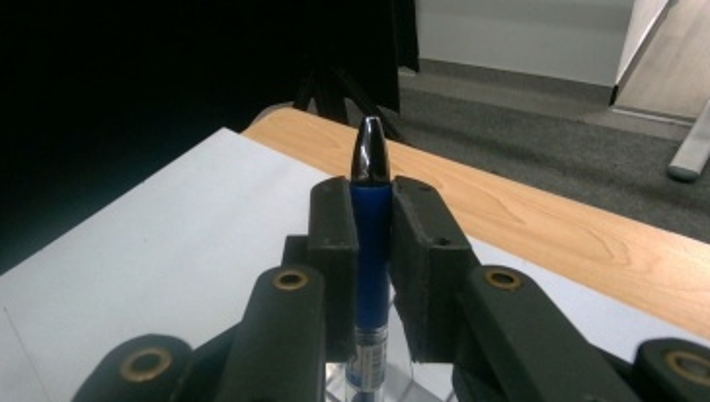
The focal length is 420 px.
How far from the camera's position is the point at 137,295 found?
0.353 m

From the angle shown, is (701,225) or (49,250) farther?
(701,225)

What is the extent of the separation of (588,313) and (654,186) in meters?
1.125

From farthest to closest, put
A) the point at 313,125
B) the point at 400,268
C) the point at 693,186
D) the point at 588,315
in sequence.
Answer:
the point at 693,186 → the point at 313,125 → the point at 588,315 → the point at 400,268

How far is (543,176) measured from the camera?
1.283m

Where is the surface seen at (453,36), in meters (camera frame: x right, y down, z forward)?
(0.382, -0.643, 1.652)

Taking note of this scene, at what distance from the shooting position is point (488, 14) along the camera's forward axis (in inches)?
59.80

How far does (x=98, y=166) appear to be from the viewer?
32.13 inches

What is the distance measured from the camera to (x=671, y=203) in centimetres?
113.8

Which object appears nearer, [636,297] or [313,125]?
[636,297]

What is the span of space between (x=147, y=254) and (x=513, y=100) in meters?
1.486

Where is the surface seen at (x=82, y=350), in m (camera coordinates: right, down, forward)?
(-0.214, 0.117, 0.322)

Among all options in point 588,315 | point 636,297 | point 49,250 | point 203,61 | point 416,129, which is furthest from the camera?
point 416,129

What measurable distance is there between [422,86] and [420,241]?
5.775ft

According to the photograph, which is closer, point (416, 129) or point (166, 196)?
point (166, 196)

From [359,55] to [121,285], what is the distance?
1091 millimetres

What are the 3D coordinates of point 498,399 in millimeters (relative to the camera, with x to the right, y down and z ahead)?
(22, 30, 66)

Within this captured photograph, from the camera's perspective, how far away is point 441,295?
7.7cm

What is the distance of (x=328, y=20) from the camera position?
1.271m

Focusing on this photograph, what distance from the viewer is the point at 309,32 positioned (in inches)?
50.71

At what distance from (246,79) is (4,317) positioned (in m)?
0.924

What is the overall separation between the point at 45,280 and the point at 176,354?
1.393 ft

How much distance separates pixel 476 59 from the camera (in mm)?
1661
